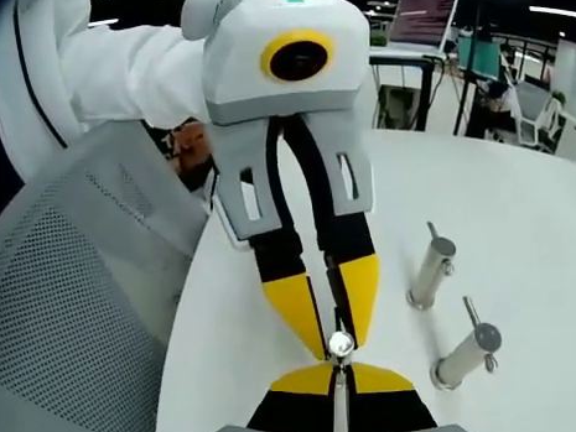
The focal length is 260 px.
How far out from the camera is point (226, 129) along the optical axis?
12.8 cm

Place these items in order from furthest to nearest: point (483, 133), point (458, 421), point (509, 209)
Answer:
point (483, 133)
point (509, 209)
point (458, 421)

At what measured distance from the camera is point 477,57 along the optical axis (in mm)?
1139

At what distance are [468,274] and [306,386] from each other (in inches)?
8.28

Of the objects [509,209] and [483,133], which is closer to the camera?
[509,209]

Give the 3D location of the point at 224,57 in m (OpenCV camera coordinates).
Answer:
(-0.027, -0.063, 0.090)

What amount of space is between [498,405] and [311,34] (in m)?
0.247

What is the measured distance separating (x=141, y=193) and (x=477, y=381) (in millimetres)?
346

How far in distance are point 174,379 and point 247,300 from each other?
0.307 ft

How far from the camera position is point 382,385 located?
0.077m

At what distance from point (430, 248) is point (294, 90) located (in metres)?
0.131

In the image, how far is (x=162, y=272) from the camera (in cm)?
24.3

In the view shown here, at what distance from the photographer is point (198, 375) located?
6.46 inches

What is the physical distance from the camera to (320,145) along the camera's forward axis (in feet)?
0.438

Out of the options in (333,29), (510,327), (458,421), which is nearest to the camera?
(333,29)

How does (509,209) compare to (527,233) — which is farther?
(509,209)

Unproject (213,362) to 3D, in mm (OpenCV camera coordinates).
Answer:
(-60, 107, 173)

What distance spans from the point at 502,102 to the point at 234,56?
225.6cm

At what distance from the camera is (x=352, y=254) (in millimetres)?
123

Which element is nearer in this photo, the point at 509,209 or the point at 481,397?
the point at 481,397

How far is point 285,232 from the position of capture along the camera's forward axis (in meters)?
0.122

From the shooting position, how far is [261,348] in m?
0.180

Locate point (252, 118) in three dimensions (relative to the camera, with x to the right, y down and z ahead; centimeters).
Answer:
(-1.9, -4.9, 12.6)
